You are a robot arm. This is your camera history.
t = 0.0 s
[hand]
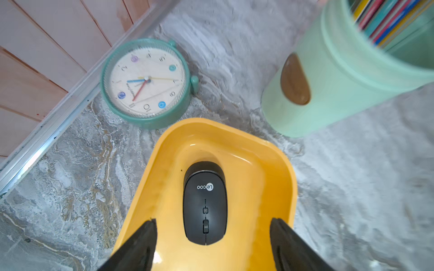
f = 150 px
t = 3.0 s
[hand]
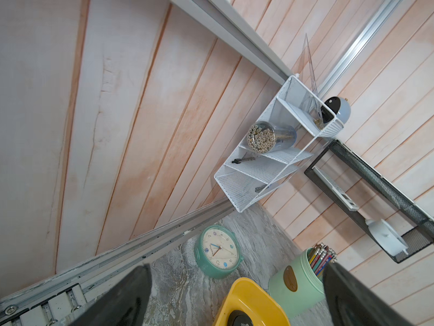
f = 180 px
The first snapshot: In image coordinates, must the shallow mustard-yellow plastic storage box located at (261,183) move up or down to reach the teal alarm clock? Up
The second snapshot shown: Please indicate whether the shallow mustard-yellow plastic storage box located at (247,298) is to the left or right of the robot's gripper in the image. Right
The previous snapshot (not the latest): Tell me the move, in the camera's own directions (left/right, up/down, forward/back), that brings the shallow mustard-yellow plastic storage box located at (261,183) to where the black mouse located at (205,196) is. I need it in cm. 8.3 cm left; 0.5 cm down; 4.0 cm back
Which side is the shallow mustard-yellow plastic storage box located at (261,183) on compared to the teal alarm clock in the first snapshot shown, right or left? Right
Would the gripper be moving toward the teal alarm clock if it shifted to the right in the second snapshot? No
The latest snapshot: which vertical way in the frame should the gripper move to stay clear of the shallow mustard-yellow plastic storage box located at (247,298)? Up
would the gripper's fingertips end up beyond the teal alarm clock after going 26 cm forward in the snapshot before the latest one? Yes
